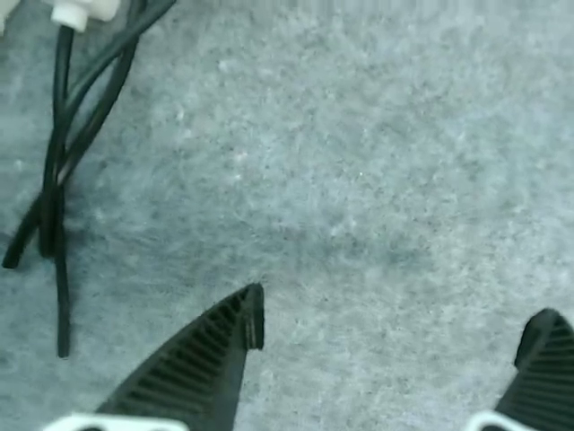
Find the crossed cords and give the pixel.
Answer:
(58, 152)

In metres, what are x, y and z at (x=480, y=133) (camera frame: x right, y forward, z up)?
(0.069, 0.154, 0.031)

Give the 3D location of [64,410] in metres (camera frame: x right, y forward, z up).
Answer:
(-0.094, 0.163, -0.078)

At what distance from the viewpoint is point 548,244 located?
5.99 inches

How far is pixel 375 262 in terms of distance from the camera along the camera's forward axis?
0.508 ft

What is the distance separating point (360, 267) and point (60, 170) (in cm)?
11.9

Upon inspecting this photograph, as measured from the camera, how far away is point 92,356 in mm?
162

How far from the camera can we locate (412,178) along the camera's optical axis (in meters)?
0.154

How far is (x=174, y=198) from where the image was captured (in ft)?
0.517

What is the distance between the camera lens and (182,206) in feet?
0.517

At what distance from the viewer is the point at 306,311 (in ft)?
0.519

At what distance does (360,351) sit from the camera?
15.9cm

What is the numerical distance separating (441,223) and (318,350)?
68 mm

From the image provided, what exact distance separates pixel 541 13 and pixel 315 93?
0.300 feet

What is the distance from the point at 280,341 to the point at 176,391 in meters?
0.080
